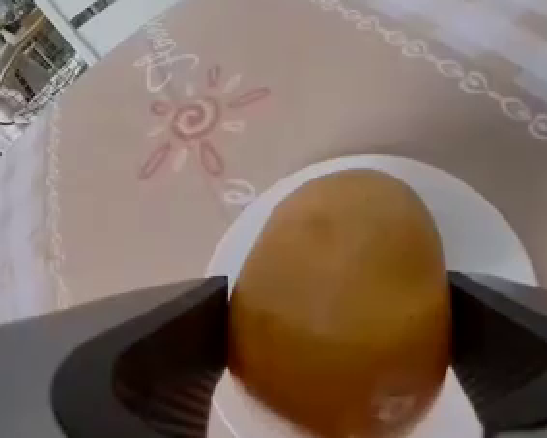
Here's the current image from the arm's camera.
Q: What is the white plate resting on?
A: A tan patterned tablecloth
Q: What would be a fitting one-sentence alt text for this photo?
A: A gripper holds a rounded orange-brown item above a white plate on a patterned tan tablecloth.
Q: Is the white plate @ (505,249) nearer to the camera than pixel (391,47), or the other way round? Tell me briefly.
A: The nearer one is the white plate @ (505,249).
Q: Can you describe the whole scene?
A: A gripper with dark fingertips holds a smooth, rounded orange-brown item over a white plate. The plate sits on a tan cloth decorated with a reddish spiral sun and pale looping borders.
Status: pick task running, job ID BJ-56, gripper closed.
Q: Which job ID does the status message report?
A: BJ-56
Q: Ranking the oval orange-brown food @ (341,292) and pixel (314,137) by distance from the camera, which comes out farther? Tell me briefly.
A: Pixel (314,137) is more distant.
